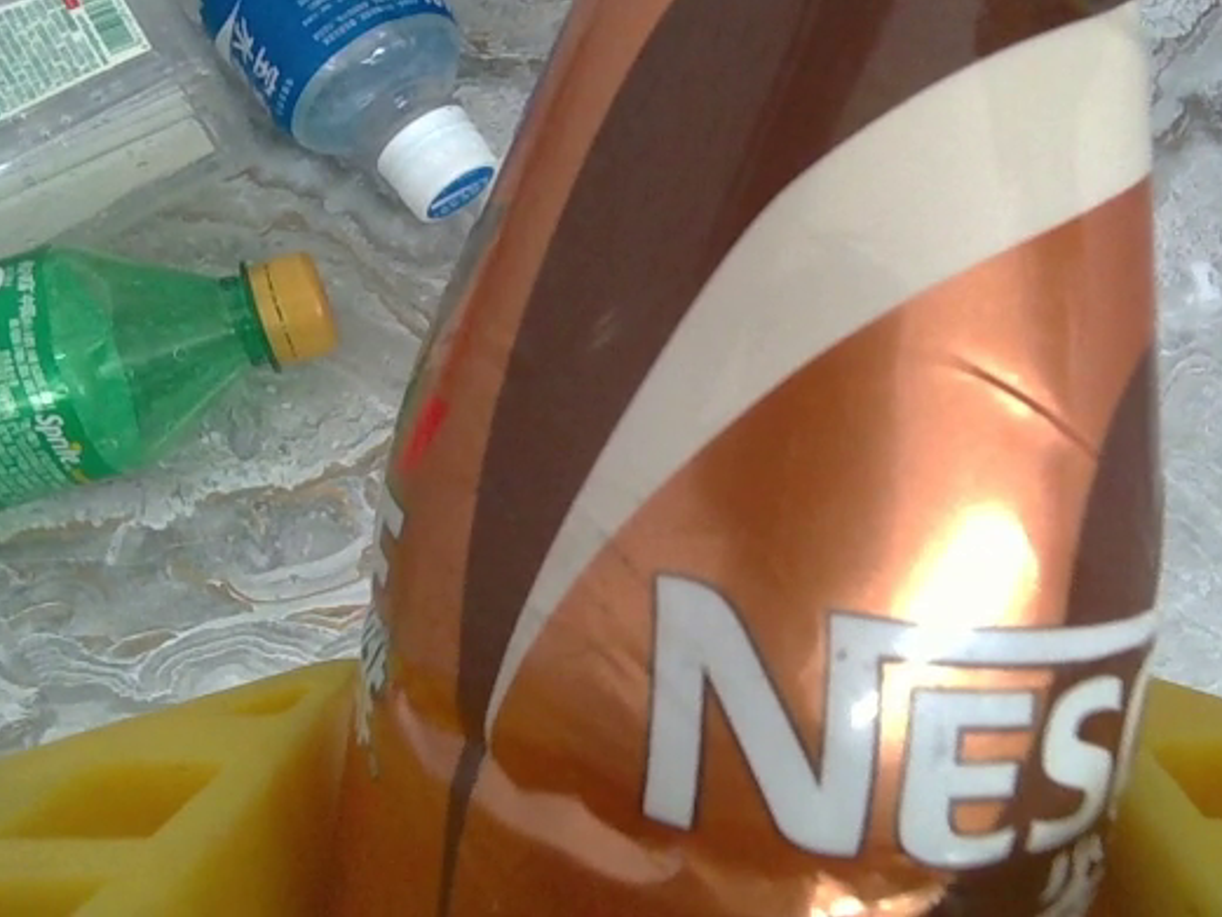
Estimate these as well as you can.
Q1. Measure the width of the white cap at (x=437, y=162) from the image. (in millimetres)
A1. 28

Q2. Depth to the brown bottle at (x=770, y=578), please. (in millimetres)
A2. 51

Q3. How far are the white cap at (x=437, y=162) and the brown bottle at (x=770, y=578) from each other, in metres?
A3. 0.235

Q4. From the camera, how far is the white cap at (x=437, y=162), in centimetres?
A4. 26.5

